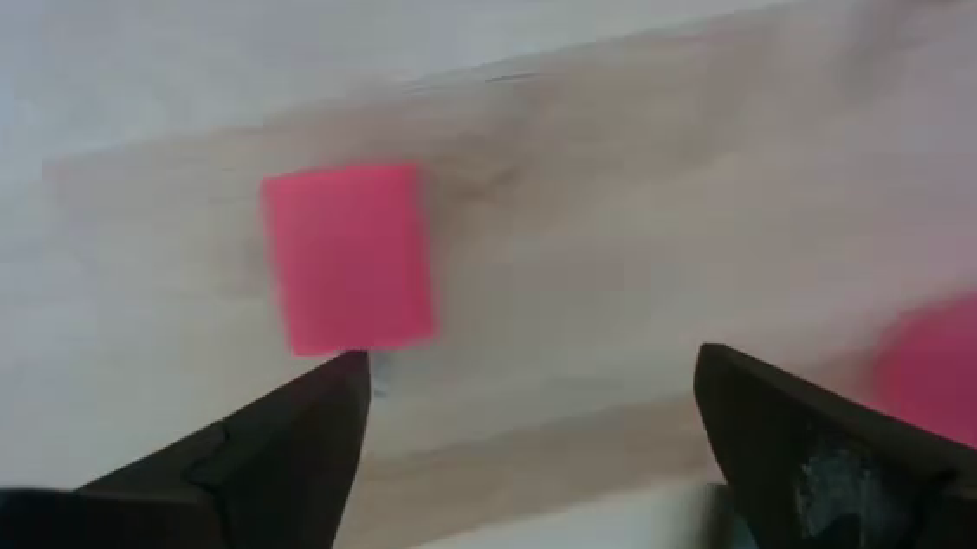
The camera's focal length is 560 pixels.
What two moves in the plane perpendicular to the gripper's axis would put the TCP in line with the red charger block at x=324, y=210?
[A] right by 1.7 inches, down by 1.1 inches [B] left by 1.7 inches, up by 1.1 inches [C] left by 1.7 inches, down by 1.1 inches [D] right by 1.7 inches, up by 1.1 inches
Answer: B
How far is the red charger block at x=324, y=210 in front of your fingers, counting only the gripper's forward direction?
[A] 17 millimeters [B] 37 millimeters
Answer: A
